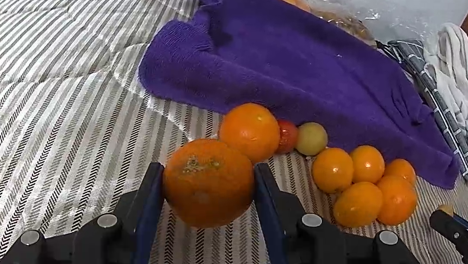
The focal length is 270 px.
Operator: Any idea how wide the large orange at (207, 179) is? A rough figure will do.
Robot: Around 4 cm.
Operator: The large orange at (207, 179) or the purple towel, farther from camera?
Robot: The purple towel.
